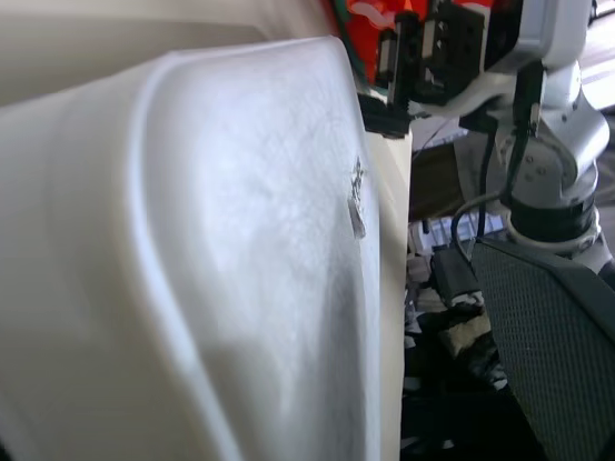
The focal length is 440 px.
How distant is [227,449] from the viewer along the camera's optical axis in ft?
0.213

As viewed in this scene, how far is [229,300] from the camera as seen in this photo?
0.238ft

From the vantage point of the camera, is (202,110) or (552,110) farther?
(552,110)

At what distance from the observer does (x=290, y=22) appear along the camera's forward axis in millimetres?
255

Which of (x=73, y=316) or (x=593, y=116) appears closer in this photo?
(x=73, y=316)

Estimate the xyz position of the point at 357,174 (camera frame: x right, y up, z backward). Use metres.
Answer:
(0.018, 0.020, -0.160)

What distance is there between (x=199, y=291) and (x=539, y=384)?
60 millimetres

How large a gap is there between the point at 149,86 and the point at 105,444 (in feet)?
0.170

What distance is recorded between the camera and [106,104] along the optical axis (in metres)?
0.059

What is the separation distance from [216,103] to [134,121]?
2.1 cm

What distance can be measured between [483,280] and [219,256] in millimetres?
61

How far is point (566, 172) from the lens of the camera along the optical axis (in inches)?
11.36

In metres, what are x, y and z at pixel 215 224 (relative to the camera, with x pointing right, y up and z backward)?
(-0.015, 0.001, -0.072)

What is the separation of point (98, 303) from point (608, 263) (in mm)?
403

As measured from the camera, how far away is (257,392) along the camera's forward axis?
7.6 centimetres

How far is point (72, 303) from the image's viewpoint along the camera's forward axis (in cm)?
5.7

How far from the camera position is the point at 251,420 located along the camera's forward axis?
2.86 inches

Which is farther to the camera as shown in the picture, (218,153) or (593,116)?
(593,116)

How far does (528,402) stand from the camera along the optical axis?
8.1 cm

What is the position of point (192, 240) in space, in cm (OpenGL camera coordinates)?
(-1.7, -0.1, -6.5)

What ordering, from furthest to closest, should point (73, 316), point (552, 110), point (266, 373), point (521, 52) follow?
point (552, 110), point (521, 52), point (266, 373), point (73, 316)

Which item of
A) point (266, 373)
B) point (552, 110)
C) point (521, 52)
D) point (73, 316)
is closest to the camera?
point (73, 316)
